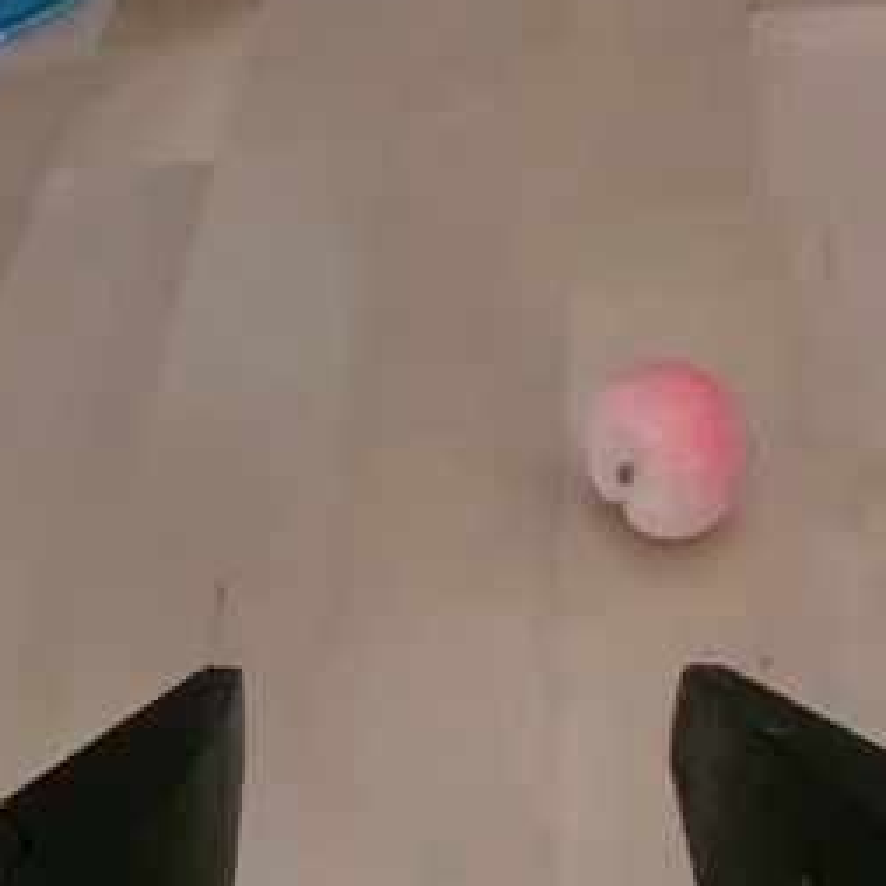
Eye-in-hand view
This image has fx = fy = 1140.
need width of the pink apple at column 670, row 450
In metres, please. 0.032m
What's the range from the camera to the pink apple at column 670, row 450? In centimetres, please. 20.3cm
